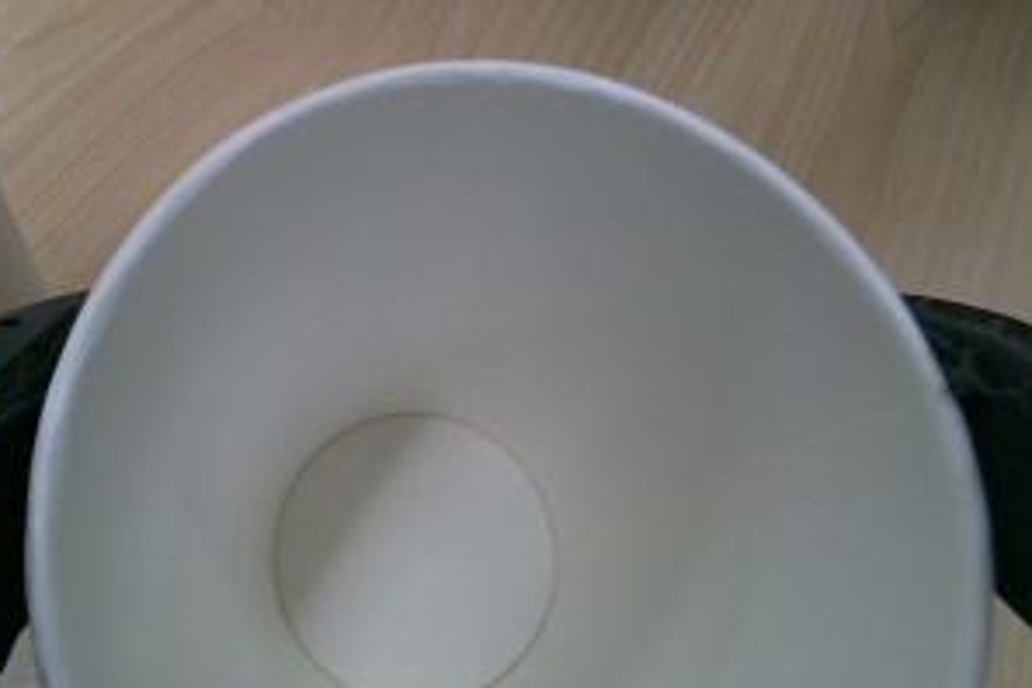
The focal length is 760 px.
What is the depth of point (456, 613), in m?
0.126
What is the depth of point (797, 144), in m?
0.231
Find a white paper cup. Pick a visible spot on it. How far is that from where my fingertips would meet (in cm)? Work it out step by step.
Where the fingertips would meet: pixel (478, 348), depth ≈ 11.2 cm
White paper cup: pixel (505, 453), depth ≈ 13.4 cm
Forward = object depth - fingertip depth = 13.4 - 11.2 = 2.2 cm
Right of the fingertips ≈ 0.7 cm
Down from the fingertips ≈ 2.0 cm
Total distance = √(forward² + right² + down²) = √(2.2² + 0.7² + 2.0²) = 3.1 cm
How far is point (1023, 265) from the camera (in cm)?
22.2
